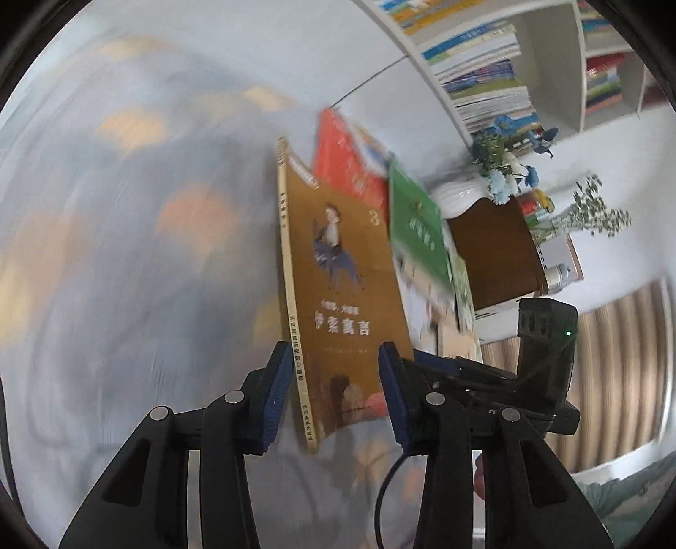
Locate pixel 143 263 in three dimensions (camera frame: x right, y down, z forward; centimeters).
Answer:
(-10.6, -1.0, 11.4)

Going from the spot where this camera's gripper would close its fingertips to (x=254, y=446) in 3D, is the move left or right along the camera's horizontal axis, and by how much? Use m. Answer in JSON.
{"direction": "left", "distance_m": 0.023}

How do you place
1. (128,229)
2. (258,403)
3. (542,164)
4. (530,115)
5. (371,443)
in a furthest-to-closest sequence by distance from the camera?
(542,164) > (530,115) > (371,443) > (128,229) > (258,403)

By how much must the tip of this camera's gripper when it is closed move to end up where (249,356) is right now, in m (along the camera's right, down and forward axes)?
(-0.053, 0.011, 0.020)

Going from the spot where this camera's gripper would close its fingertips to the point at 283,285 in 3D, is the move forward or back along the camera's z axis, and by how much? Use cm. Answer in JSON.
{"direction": "forward", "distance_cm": 5.7}

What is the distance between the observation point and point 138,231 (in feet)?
0.379

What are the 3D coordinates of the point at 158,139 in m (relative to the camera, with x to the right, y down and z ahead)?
(-0.129, -0.104, 0.135)

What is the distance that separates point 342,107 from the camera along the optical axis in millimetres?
399

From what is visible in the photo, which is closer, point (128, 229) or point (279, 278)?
point (128, 229)

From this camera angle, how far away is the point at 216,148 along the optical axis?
0.575 ft

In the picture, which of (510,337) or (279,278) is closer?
(279,278)

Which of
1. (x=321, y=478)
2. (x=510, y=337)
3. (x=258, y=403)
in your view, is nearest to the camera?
(x=258, y=403)

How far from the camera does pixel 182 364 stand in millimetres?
117

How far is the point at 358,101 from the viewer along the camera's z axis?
0.388 metres

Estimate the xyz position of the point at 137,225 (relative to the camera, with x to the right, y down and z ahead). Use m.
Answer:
(-0.114, -0.032, 0.116)

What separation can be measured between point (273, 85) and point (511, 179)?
57.2 cm

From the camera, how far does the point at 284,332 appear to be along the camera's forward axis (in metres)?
0.176

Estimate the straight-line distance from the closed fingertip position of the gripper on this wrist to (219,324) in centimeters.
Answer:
7.0

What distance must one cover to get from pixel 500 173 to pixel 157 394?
0.707 m

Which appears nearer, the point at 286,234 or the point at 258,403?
the point at 258,403

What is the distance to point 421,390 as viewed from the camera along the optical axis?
79 mm

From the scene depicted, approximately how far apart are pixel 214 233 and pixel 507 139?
682 mm

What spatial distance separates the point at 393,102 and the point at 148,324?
50.4 cm

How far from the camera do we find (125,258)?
107 millimetres

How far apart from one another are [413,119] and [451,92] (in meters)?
0.127

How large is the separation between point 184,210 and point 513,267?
2.388 feet

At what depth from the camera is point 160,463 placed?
0.043 meters
